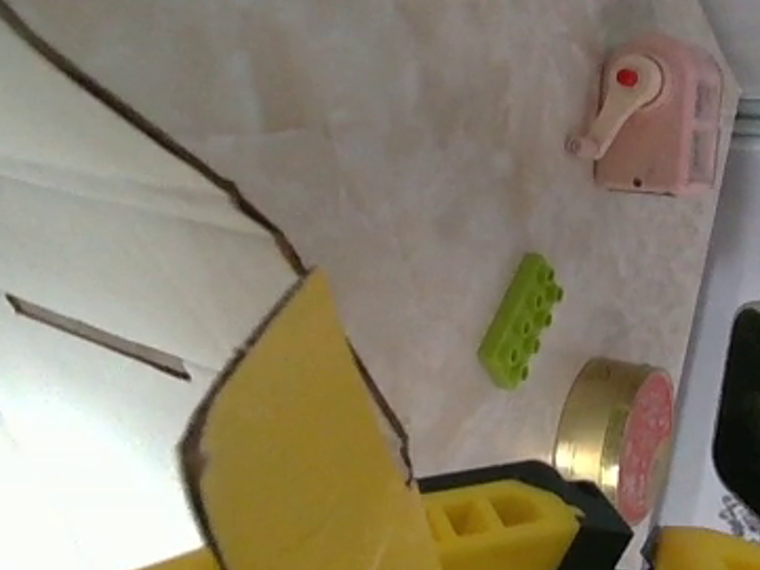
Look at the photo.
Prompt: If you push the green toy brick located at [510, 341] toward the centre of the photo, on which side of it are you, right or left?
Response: right

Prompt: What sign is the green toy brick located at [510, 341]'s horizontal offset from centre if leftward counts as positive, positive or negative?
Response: negative

